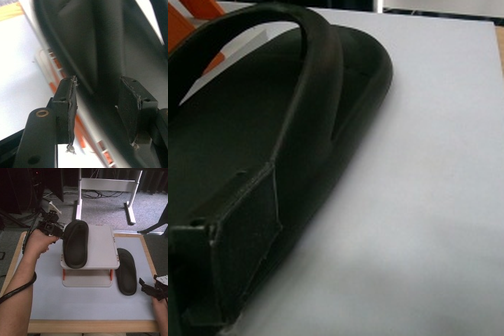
The camera sees the sandal at (227, 123) at a depth of 180mm.
The camera is separated from the spot at (419, 307) by 120mm.
Between the spot at (277, 15) and the spot at (225, 174), the one that lies farther from the camera is the spot at (277, 15).
Comparing the spot at (377, 131) and the spot at (338, 123), the smaller distance from the camera belongs to the spot at (338, 123).
The spot at (416, 216) sits 152mm from the camera.
Judging by eye, the spot at (444, 165) is 177mm from the camera.
A string stretched from the sandal at (227, 123) to the spot at (225, 174) would measure 45mm.
